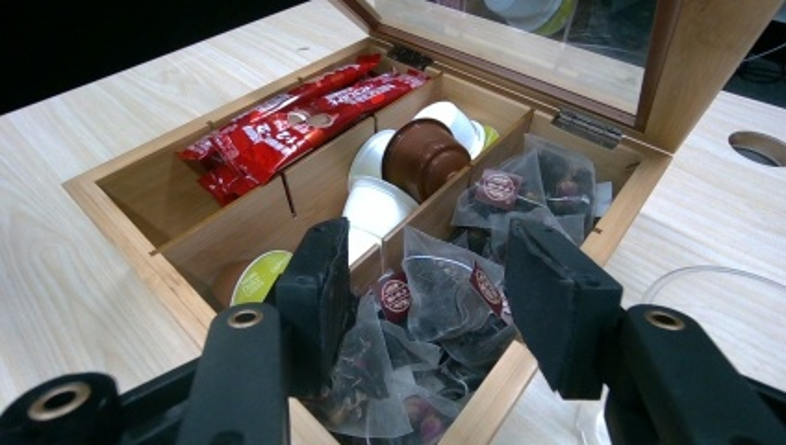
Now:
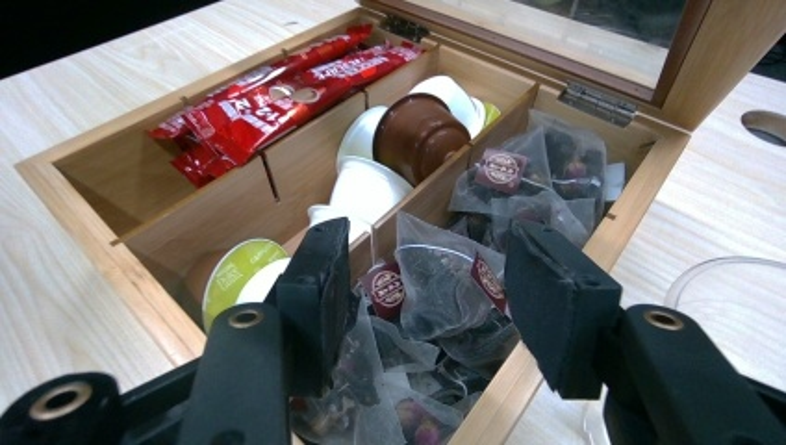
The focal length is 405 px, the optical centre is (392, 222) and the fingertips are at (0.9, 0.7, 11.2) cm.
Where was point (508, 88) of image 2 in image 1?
[506, 112]
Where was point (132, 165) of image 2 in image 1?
[161, 184]
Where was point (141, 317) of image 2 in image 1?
[180, 320]
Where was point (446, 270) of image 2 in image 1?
[448, 279]
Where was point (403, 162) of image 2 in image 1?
[409, 181]
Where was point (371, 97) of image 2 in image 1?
[380, 121]
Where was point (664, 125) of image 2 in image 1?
[648, 147]
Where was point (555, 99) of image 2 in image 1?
[549, 123]
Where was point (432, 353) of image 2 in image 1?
[436, 352]
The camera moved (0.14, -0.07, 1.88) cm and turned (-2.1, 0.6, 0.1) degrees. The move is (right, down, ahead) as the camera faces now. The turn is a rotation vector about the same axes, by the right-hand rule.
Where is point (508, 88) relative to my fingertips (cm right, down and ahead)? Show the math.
Same point in image 1: (506, 112)
Lens distortion: small
Without the rotation = (506, 112) rotated by (2.1, -0.6, -0.1) degrees = (502, 96)
Disparity in y = 96 - 88 = 8 px, too small to triangulate
Depth by eye ≈ 23.9 cm
Right of the camera = (x - centre x) × depth / focal length = (508 - 392) × 23.9 / 405 = 6.8 cm
Down from the camera = (y - centre y) × depth / focal length = (88 - 222) × 23.9 / 405 = -7.9 cm
Offset = (right, down, depth) - fingertips = (6.8, -7.9, 23.9) - (0.9, 0.7, 11.2) = (5.9, -8.6, 12.7) cm
Between the fingers? no
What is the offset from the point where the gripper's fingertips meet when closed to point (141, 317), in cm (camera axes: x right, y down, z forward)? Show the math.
Same point in image 1: (180, 320)
Lens distortion: small
Without the rotation = (180, 320) rotated by (2.1, -0.6, -0.1) degrees = (176, 305)
Disparity in x = 176 - 141 = 35 px
Pixels from centre = 176 - 392 = -216 px
Depth = (focal length × move right - pixels from centre × move ahead) / disparity = (405 × 0.14 - (-216) × 1.88) / 35 = (56.7 - (-406.08)) / 35 = 462.78 / 35 = 13.2 cm
Right of the camera ≈ -8.3 cm
Down from the camera ≈ 3.2 cm
Offset = (right, down, depth) - fingertips = (-8.3, 3.2, 13.2) - (0.9, 0.7, 11.2) = (-9.2, 2.5, 2.0) cm
Between the fingers? no
